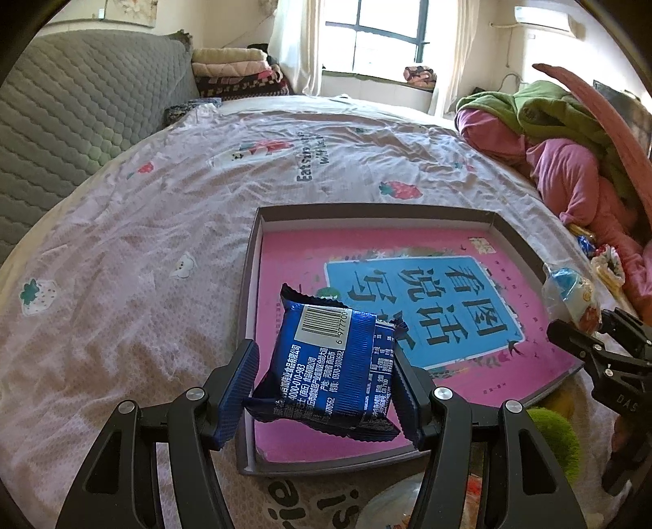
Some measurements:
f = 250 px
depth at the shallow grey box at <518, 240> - 23.9 centimeters
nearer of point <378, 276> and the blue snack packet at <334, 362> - The blue snack packet at <334, 362>
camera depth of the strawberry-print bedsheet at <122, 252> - 20.7 centimeters
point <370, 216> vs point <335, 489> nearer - Point <335, 489>
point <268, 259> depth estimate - 22.6 centimeters
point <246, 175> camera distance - 33.9 centimeters
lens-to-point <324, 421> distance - 8.4 centimeters
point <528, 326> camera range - 17.7 centimeters
